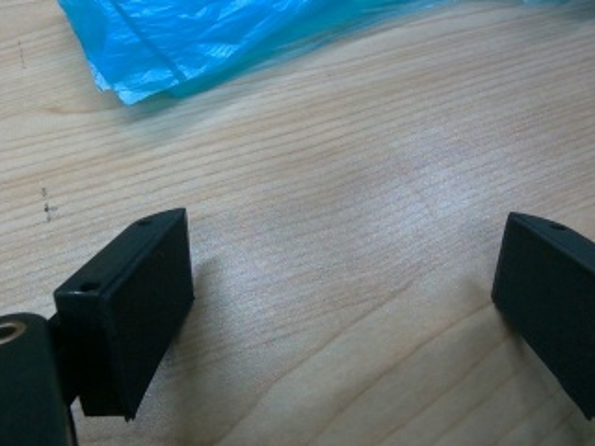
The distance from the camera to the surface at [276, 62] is 14.1 centimetres.
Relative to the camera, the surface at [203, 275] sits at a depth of 10.5 centimetres.
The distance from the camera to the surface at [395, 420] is 8.8 centimetres.
